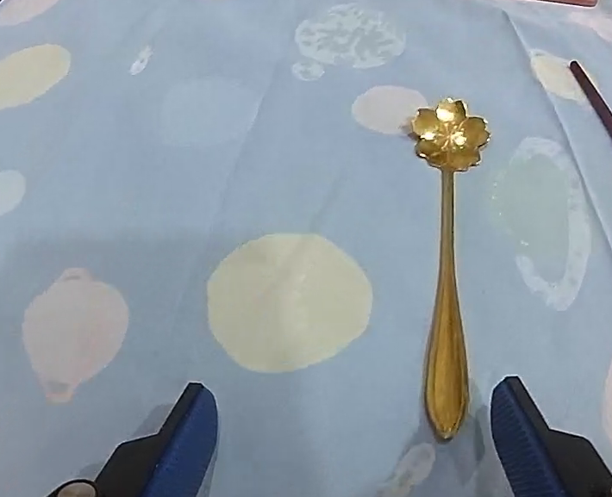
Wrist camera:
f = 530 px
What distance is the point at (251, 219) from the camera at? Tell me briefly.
It's 16.6 centimetres away.
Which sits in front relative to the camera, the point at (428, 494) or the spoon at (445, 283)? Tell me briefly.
The point at (428, 494) sits closer.
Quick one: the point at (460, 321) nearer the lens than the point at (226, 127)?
yep
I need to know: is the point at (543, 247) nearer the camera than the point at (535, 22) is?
yep
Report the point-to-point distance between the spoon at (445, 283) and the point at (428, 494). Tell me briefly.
My estimate is 6.2 centimetres.
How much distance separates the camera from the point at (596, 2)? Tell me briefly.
About 27.1 centimetres from the camera.
